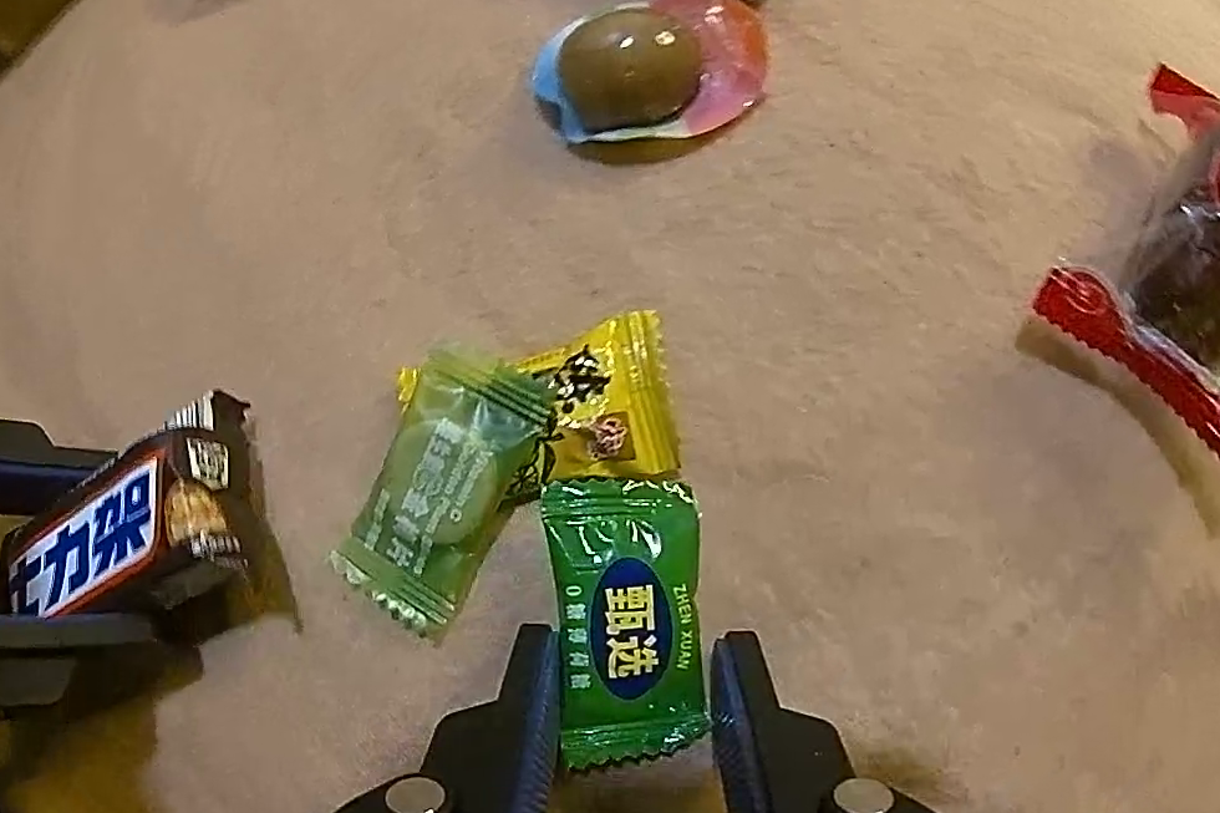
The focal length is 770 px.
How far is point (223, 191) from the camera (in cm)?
14.8
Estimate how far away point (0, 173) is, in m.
0.160
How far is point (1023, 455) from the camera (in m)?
0.123
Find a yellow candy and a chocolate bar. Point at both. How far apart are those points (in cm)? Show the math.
Yellow candy: pixel (611, 399), depth ≈ 12.6 cm
Chocolate bar: pixel (162, 528), depth ≈ 11.0 cm
Difference in the image plane ≈ 7.7 cm
Depth difference = 12.6 − 11.0 = 1.6 cm
Distance = √(difference in the image plane² + depth difference²) = √(7.7² + 1.6²) = 7.9 cm
